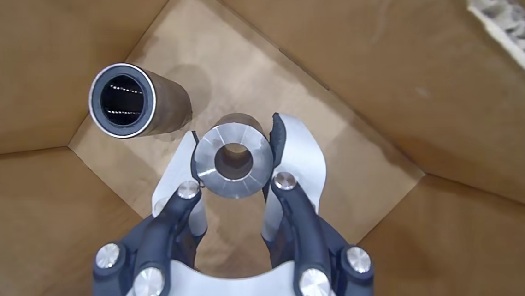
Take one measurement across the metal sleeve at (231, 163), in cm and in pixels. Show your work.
Physical span ≈ 3.6 cm
Edge pixels: (222, 196), (244, 124)
Apparent span = √((244 - 222)² + (196 - 124)²) = 75 px
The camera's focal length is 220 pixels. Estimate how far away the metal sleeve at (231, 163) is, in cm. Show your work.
Distance = focal length × physical span / apparent span = 220 × 3.6 / 75 = 10.6 cm
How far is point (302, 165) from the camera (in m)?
0.083
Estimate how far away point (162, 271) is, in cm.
5.9
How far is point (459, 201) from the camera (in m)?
0.139
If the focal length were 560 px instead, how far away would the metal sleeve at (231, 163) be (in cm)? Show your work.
Distance = focal length × physical span / apparent span = 560 × 3.6 / 75 = 26.9 cm
